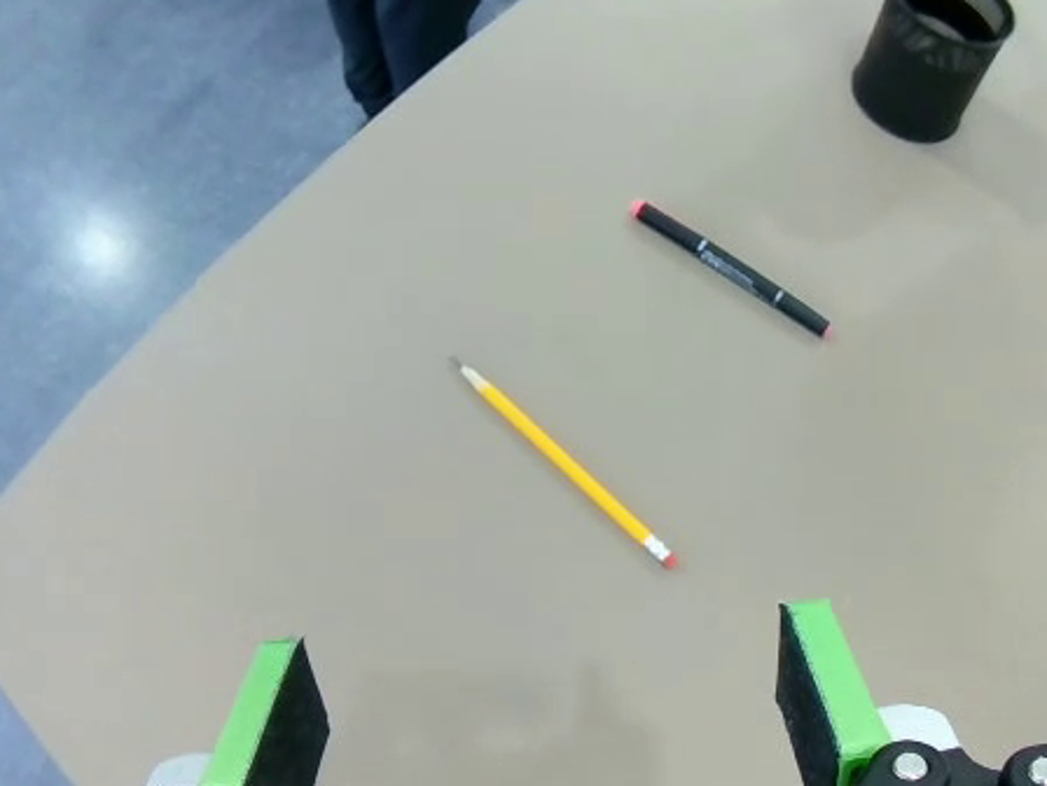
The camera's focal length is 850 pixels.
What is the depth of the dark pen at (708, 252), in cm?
49.0
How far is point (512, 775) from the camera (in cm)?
38.7
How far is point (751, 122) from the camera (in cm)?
51.4
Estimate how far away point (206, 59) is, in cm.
176.0
